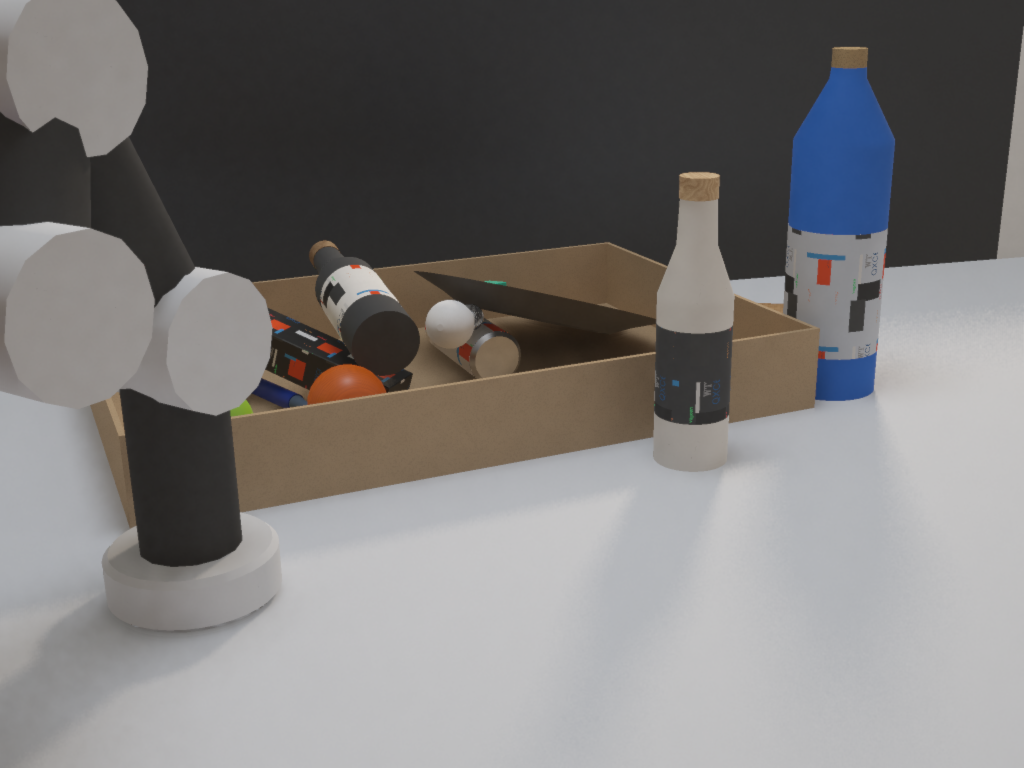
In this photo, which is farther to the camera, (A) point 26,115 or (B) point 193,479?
(B) point 193,479

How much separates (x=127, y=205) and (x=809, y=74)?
1.255 meters

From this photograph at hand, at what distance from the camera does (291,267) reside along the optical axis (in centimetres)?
160.5

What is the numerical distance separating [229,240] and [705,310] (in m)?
0.834

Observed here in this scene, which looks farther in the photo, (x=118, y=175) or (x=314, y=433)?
(x=314, y=433)

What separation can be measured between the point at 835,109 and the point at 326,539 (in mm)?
572

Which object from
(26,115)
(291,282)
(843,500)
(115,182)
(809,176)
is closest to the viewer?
(26,115)

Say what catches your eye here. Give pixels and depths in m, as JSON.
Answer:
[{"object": "plate", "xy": [537, 305], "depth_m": 1.137}]

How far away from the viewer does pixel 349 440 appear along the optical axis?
3.054ft

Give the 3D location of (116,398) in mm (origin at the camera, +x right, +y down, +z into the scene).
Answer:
(-373, 14, 1152)

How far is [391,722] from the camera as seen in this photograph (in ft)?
2.153

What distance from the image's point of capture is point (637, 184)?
5.532ft

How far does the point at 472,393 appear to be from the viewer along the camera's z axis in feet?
3.155

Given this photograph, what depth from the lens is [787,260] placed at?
3.689 ft

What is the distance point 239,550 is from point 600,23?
41.40 inches

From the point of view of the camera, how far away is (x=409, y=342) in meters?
1.043

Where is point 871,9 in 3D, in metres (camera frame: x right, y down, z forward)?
(0.498, -0.519, 1.690)

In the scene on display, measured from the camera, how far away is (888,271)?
158.5 cm
